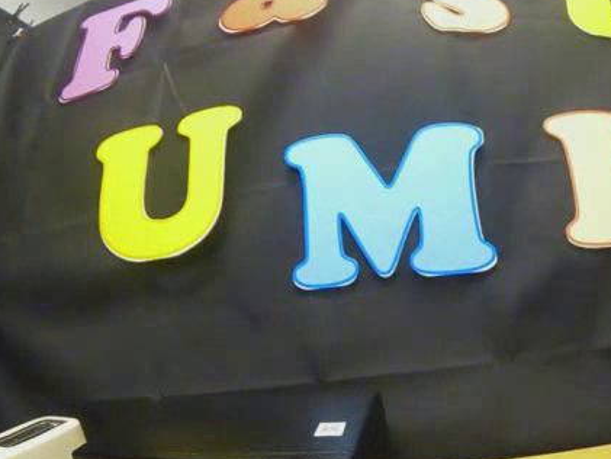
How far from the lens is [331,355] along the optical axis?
0.724 meters

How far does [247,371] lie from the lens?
761mm

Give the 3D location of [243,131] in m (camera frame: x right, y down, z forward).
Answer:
(-0.125, -0.208, 0.859)

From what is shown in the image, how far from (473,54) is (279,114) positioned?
1.229ft

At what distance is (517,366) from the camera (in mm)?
634

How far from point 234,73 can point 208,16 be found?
0.233 m

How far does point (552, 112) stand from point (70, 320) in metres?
1.032

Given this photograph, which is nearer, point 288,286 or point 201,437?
point 201,437

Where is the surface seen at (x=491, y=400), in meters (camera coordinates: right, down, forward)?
(0.281, 0.299, 0.633)

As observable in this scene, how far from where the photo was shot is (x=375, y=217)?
0.748 meters

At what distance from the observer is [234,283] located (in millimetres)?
800

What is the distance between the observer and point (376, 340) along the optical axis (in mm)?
709

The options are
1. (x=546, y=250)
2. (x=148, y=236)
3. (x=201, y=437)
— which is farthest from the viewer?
(x=148, y=236)

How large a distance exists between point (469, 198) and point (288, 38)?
1.737ft

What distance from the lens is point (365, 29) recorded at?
2.805ft

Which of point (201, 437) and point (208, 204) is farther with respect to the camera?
point (208, 204)

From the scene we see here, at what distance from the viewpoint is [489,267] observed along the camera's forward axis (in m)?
0.683

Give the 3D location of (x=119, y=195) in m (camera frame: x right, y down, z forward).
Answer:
(-0.385, -0.094, 0.904)

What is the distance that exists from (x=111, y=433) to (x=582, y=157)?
0.840 metres

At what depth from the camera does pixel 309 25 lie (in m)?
0.888

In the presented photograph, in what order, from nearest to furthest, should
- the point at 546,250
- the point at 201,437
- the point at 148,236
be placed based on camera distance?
the point at 201,437 < the point at 546,250 < the point at 148,236

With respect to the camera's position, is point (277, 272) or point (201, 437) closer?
point (201, 437)

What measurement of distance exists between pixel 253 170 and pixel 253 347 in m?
0.345
